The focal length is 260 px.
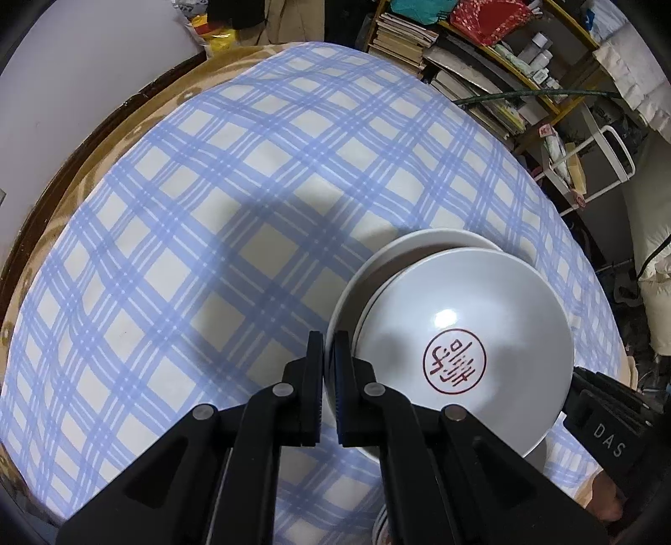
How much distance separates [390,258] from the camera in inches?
4.96

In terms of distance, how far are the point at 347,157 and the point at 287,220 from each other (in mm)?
80

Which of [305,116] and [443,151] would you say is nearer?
[305,116]

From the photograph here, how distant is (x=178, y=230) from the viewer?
0.532 ft

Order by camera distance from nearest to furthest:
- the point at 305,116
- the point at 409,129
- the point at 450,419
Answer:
1. the point at 450,419
2. the point at 305,116
3. the point at 409,129

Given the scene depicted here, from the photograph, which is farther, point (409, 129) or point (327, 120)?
point (409, 129)

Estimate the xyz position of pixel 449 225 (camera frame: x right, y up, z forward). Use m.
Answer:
(0.103, 0.041, 0.207)

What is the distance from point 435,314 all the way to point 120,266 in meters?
0.220

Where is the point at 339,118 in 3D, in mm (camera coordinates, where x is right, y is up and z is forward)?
(8, 146, 213)

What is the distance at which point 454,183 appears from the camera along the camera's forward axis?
22.4 centimetres

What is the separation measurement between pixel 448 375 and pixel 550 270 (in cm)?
23.3

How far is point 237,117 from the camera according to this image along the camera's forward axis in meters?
0.196

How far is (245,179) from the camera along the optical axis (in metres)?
0.178

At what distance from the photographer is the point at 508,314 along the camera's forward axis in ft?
0.406

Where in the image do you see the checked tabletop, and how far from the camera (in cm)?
(209, 189), 17.3 cm

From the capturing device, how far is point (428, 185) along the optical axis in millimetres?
215

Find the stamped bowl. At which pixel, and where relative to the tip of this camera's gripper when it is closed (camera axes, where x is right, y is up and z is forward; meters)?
(461, 335), offset (0.076, -0.002, 0.005)

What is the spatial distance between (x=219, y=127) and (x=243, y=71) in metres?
0.127

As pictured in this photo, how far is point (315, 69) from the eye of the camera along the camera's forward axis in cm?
24.3
